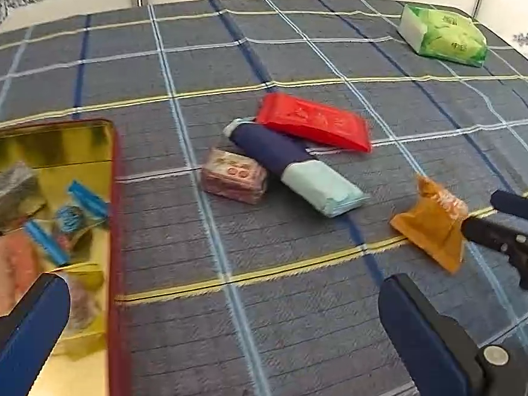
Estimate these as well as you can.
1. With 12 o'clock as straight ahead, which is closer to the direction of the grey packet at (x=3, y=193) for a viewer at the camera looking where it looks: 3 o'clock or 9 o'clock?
9 o'clock
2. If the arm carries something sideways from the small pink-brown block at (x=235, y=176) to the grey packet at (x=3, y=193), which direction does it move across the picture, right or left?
left
